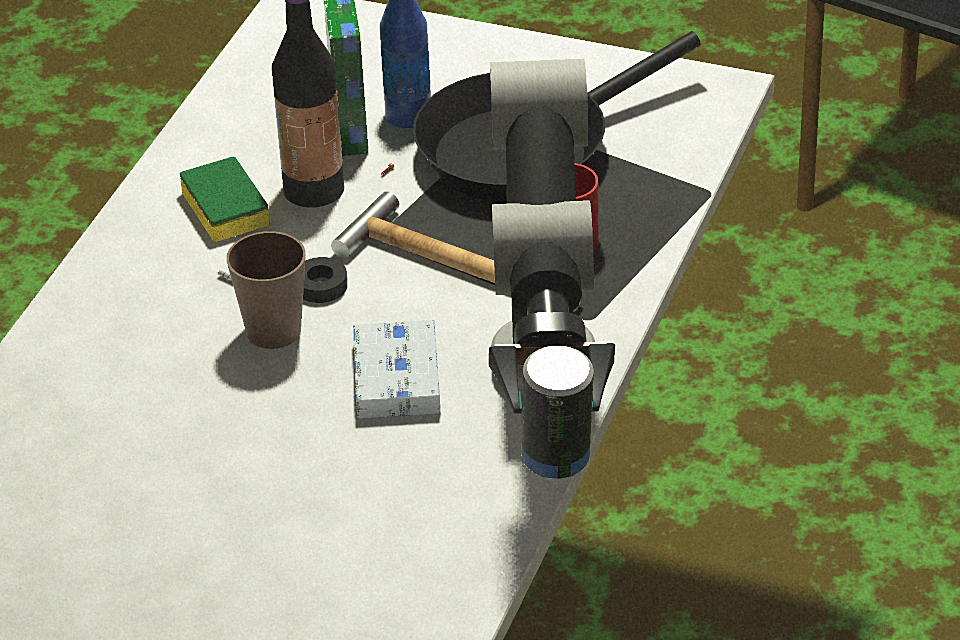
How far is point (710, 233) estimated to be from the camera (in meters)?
4.733

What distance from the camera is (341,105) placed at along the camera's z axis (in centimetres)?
348.8

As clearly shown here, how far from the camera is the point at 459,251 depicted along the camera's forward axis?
334.3cm

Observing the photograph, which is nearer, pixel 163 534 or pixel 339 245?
pixel 163 534

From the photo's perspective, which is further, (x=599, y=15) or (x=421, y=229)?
(x=599, y=15)

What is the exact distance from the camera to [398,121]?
3576 mm

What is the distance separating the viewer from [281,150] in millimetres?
3429

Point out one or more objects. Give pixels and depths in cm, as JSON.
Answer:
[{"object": "box", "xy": [396, 369], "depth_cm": 317.9}, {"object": "cup", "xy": [269, 286], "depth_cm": 318.1}]

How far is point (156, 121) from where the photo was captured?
503.0 centimetres

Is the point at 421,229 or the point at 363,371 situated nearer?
the point at 363,371

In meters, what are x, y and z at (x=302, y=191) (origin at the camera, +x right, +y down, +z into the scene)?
(-0.218, -0.158, 3.446)

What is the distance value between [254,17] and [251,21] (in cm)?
1.0

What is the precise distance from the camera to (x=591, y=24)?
5.222 meters

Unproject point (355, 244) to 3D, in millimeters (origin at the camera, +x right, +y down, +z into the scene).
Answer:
(-150, -91, 3375)

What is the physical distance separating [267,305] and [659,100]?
677mm

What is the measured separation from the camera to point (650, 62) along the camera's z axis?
3.569 meters

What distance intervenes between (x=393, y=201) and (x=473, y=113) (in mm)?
222

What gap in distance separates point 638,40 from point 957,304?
3.014 feet
